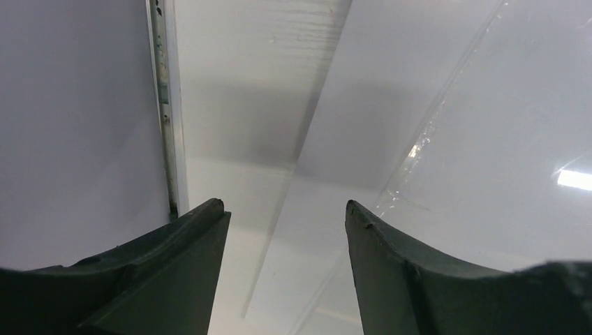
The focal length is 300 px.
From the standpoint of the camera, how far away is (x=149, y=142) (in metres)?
0.210

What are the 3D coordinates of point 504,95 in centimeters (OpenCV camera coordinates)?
(9.8, -3.5, 13.9)

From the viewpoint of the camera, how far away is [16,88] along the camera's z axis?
4.91 inches

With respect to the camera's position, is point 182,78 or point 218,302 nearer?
point 182,78

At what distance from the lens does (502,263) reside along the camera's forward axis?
0.581ft

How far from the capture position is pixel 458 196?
0.165 meters

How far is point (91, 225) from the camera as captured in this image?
17.7 centimetres

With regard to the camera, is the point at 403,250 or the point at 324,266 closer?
the point at 403,250

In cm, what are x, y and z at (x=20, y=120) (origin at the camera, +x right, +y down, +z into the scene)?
(-11.7, -2.2, 12.8)

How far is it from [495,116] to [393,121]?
0.154 ft

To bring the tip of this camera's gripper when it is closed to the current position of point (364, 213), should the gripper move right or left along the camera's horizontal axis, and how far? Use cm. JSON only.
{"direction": "right", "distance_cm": 3.2}

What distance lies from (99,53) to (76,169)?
2.47 inches

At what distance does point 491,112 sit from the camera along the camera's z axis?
0.143 meters

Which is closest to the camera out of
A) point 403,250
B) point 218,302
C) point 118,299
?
point 118,299

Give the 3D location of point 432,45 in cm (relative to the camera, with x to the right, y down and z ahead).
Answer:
(6.3, -5.7, 13.6)

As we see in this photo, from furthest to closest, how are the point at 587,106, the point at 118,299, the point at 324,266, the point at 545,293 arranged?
1. the point at 324,266
2. the point at 587,106
3. the point at 118,299
4. the point at 545,293

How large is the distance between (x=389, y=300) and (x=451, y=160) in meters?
0.106

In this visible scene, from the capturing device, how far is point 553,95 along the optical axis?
0.135 meters

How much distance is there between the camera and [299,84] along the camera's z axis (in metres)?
0.156

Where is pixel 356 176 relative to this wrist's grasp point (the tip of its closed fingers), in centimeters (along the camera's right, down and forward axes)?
(4.0, -1.4, 2.3)

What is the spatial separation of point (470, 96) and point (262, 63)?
103 millimetres

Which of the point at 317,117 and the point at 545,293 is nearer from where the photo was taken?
the point at 545,293

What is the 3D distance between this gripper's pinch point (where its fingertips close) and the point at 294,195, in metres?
0.037

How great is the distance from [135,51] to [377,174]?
158mm

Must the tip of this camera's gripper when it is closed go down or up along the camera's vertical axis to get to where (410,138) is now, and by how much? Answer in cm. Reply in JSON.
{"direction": "up", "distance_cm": 3.4}

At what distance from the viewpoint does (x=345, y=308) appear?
0.219 meters

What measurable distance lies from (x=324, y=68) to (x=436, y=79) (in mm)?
53
